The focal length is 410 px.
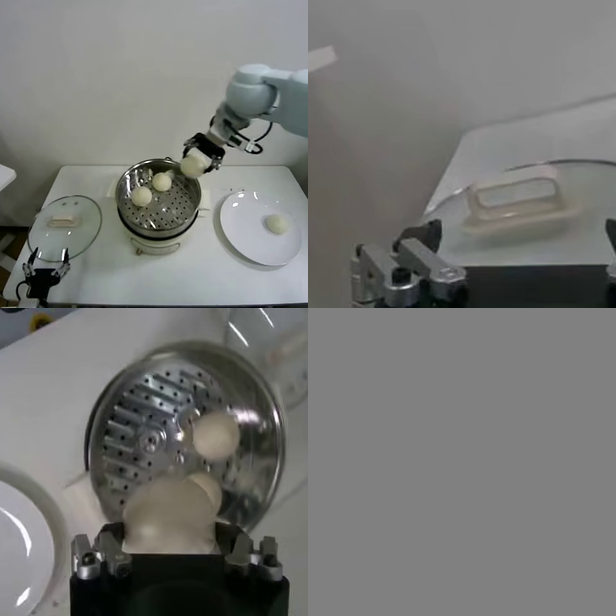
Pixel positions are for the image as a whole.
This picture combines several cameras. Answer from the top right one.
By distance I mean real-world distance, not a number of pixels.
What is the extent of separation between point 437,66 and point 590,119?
10.34 inches

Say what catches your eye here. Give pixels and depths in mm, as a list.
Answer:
- pale handle (521,203): 381 mm

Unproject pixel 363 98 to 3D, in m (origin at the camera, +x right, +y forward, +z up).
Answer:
(-0.168, 0.729, 0.097)

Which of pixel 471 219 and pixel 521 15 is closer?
pixel 471 219

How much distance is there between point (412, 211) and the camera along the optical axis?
32.04 inches

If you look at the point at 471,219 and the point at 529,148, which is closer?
the point at 471,219

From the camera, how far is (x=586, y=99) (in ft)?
2.152

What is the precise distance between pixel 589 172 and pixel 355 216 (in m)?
0.528

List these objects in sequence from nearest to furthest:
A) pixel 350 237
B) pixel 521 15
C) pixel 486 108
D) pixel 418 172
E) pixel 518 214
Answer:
pixel 518 214, pixel 521 15, pixel 486 108, pixel 418 172, pixel 350 237

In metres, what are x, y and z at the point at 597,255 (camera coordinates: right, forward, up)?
(0.114, 0.337, -0.085)

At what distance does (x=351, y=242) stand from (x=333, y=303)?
0.610 feet

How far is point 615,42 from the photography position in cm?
60.8

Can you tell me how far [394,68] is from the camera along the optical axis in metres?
0.696

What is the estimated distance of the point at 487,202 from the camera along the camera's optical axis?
40.1 cm

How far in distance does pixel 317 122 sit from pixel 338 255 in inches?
11.70

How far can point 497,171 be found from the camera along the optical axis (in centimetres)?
54.0

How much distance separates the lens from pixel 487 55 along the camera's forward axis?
2.152ft

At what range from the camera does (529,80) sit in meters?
0.661
